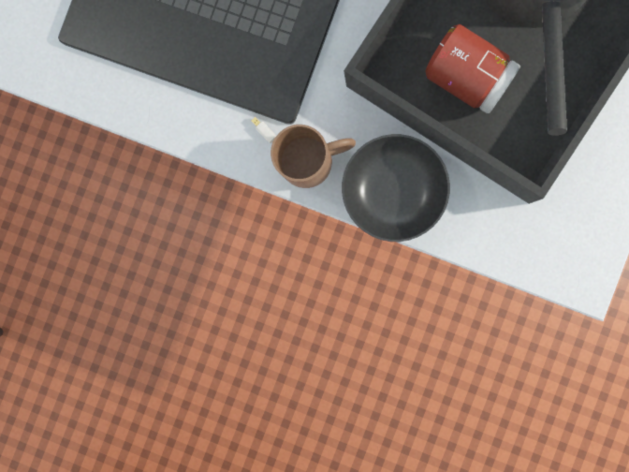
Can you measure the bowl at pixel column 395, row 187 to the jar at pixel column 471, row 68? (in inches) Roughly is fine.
around 7 inches
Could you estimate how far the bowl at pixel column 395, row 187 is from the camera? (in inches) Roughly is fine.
around 34 inches
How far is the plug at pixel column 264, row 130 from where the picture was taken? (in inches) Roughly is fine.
around 34 inches
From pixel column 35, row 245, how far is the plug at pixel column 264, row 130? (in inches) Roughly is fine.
around 45 inches
